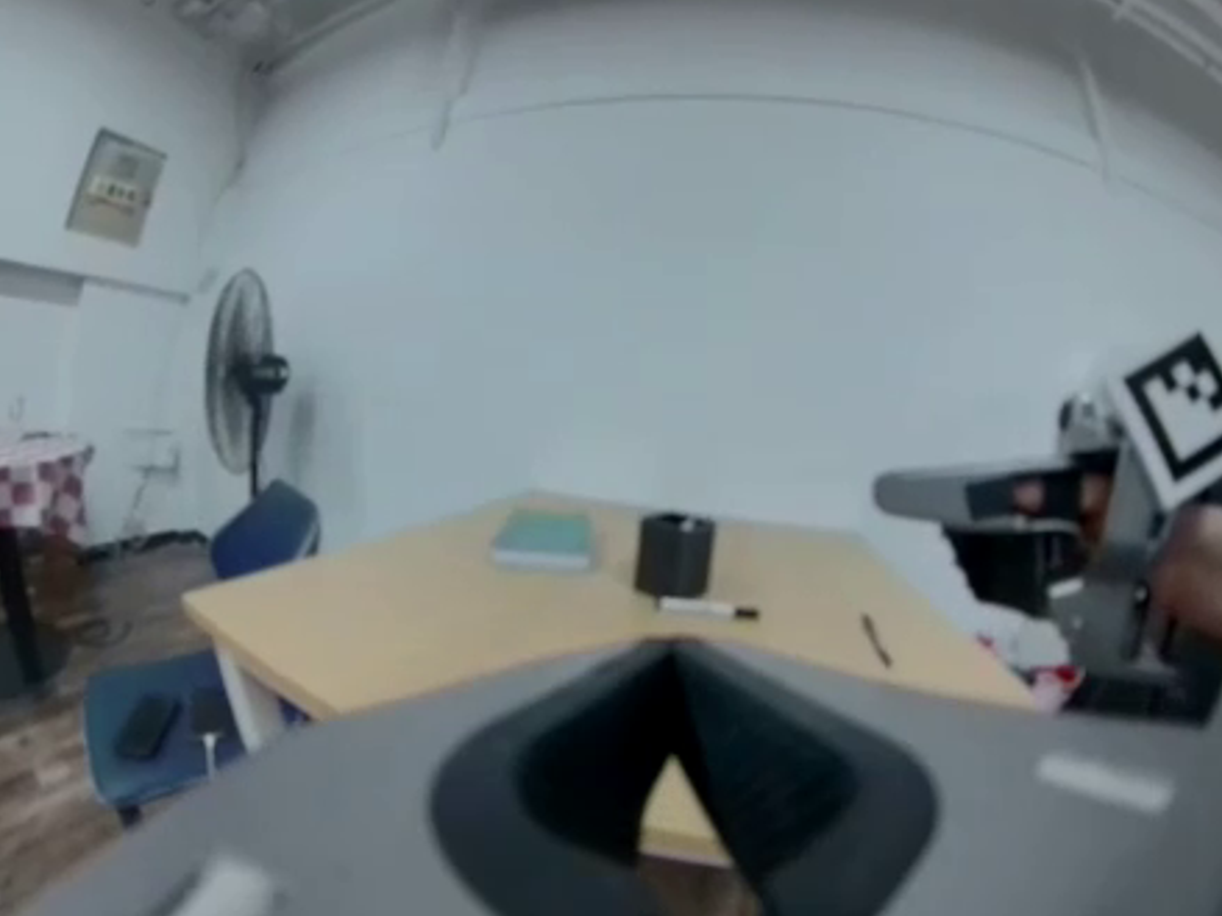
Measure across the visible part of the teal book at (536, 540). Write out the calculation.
True span ≈ 16.5 cm
Edges: (496, 540), (591, 540)
Span in the image = 591 - 496 = 95 px
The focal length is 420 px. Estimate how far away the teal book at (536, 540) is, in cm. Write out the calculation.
Depth = focal length · true span / span in the image = 420 · 16.5 / 95 = 72.9 cm
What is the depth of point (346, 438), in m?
1.405
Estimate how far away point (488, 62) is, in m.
1.320
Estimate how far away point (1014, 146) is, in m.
1.036
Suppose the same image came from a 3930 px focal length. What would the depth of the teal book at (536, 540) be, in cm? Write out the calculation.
Depth = focal length · true span / span in the image = 3930 · 16.5 / 95 = 682.6 cm
